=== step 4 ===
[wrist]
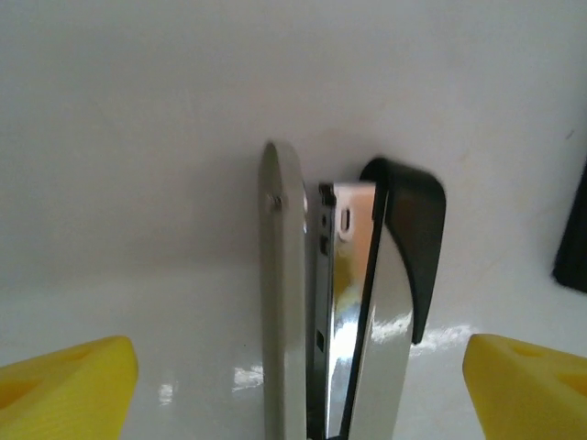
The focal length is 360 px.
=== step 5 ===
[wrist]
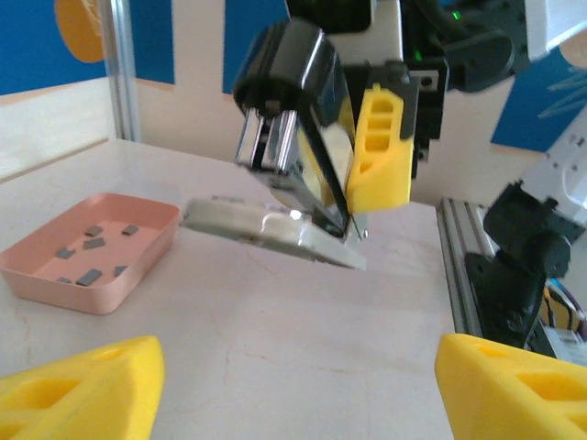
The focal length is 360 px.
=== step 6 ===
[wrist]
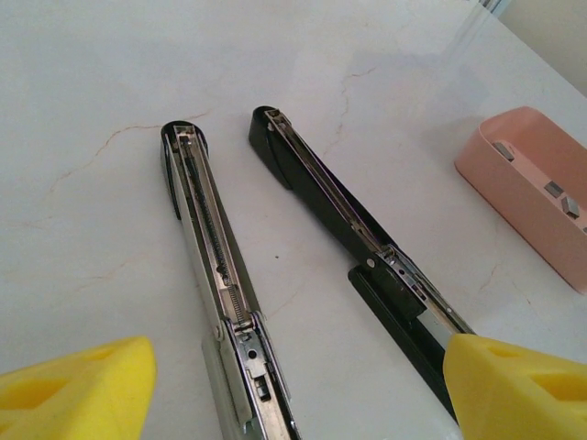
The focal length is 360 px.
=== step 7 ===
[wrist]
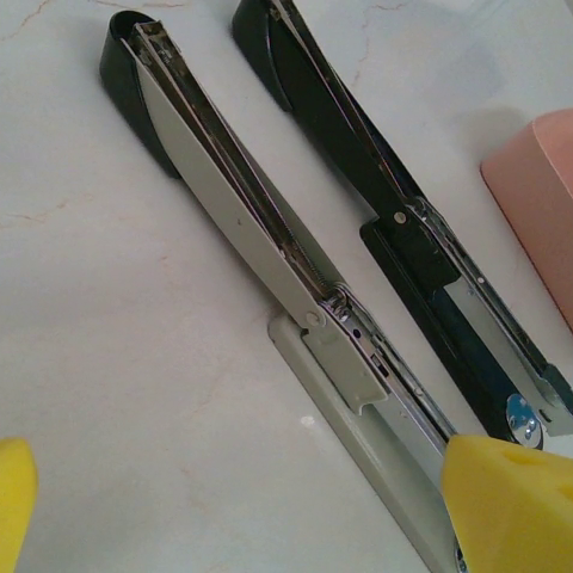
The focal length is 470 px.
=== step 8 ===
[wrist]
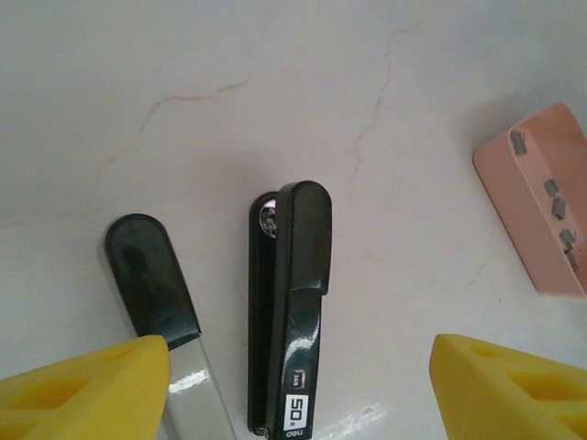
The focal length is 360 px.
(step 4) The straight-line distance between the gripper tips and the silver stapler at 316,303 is four centimetres.
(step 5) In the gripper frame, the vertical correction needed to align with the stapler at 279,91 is six centimetres up.
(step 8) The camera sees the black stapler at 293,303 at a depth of nineteen centimetres.
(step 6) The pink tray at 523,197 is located twenty-nine centimetres from the end effector's fingertips.
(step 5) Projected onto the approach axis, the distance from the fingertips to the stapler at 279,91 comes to three centimetres.
